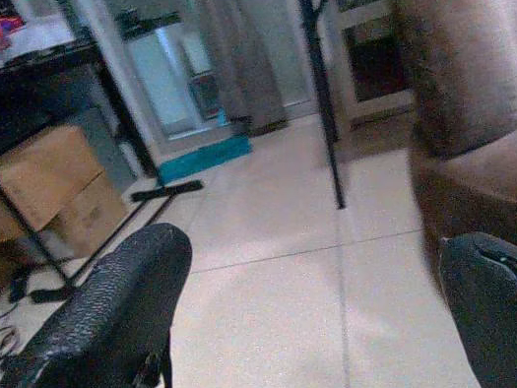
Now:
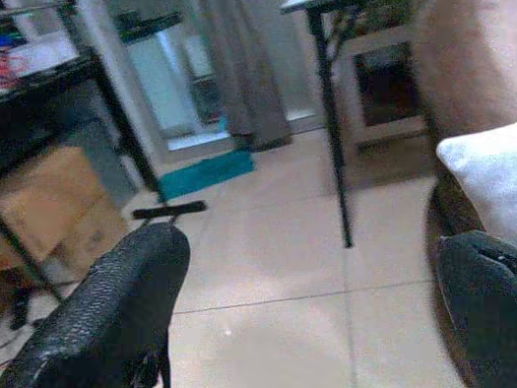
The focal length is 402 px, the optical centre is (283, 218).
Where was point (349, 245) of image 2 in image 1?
[341, 207]
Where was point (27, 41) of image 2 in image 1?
[23, 22]
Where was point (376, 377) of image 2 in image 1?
[367, 317]
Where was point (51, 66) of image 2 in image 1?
[48, 47]
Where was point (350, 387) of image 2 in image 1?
[340, 328]
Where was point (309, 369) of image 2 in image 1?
[300, 315]
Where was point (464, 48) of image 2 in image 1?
out of view
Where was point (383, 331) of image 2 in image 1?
[374, 277]
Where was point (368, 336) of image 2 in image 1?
[359, 282]
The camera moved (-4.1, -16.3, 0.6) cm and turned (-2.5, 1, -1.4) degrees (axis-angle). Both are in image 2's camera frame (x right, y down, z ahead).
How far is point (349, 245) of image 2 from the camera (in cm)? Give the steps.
Match in image 1: (341, 207)
Lens distortion: small
Without the rotation = (341, 207) rotated by (2.5, -1, 1.4) degrees = (334, 191)
Shift in y = 191 - 245 = -54 px
Pixels from centre = 191 - 218 = -27 px
Depth = (focal length * move down - pixels from centre * move ahead) / shift = (402 * (-16.3) - (-27) * 0.6) / (-54) = (-6552.6 - (-16.2)) / (-54) = -6536.4 / (-54) = 121.0 cm
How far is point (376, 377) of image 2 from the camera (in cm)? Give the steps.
Match in image 1: (367, 317)
Lens distortion: small
Without the rotation = (367, 317) rotated by (2.5, -1, 1.4) degrees = (357, 300)
Shift in y = 300 - 377 = -77 px
Pixels from centre = 300 - 218 = 82 px
Depth = (focal length * move down - pixels from centre * move ahead) / shift = (402 * (-16.3) - 82 * 0.6) / (-77) = (-6552.6 - 49.2) / (-77) = -6601.8 / (-77) = 85.7 cm
